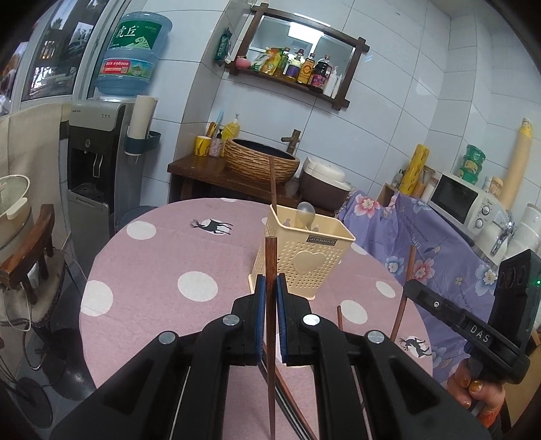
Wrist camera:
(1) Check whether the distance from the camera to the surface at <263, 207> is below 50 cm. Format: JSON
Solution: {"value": false}
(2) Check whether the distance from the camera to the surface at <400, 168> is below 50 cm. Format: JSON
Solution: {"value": false}
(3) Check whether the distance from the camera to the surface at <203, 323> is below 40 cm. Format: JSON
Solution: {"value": true}
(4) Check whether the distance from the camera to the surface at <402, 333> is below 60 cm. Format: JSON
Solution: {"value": true}
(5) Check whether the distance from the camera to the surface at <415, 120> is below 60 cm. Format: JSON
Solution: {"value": false}
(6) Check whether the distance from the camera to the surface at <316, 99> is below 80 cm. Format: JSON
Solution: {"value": false}
